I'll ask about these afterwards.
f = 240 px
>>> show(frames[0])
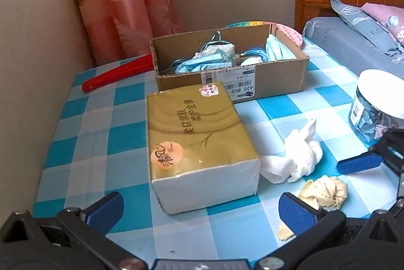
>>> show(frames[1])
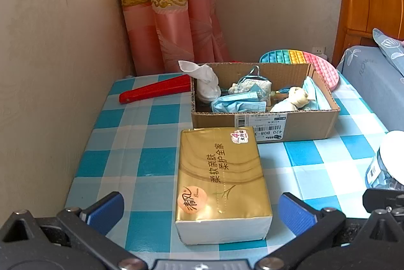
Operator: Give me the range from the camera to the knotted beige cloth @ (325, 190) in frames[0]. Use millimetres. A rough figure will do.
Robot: 199 mm
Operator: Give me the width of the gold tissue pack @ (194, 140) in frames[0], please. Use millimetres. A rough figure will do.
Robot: 92 mm
